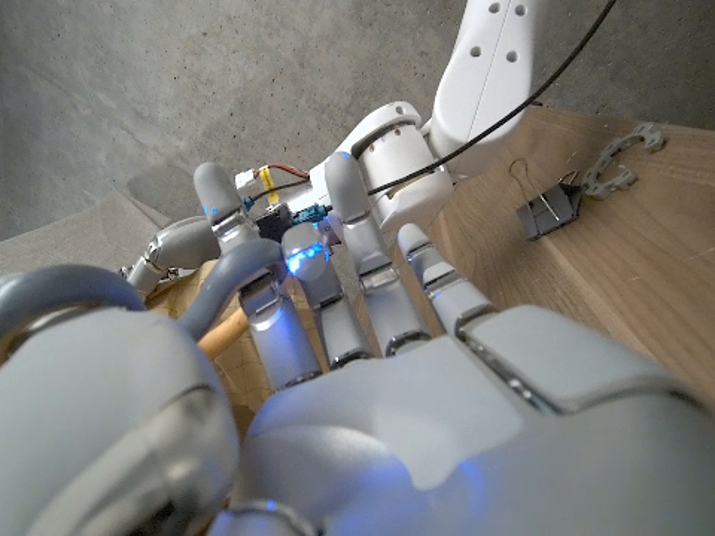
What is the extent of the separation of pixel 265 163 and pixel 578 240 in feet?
2.849

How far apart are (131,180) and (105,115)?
0.196 m

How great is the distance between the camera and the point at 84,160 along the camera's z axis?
1.038 meters

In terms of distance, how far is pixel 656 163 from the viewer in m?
0.276

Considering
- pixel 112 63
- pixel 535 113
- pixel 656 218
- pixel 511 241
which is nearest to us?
pixel 656 218

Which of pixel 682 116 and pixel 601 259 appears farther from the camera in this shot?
pixel 682 116

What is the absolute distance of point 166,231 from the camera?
268mm

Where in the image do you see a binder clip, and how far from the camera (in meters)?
[548, 209], 0.338 meters

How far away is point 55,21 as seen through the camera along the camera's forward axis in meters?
0.867

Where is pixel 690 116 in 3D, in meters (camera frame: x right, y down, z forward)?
(0.697, -0.295, 0.829)

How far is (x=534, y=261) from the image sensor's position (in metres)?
0.341

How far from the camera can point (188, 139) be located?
3.205 feet

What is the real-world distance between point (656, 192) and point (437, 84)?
71.9cm

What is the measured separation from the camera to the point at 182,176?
1028 mm

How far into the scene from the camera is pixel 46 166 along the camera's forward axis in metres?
1.064

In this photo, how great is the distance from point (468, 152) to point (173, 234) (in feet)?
0.837

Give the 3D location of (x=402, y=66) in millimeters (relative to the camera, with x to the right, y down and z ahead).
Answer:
(105, -461, 861)

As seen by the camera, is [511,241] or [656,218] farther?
[511,241]
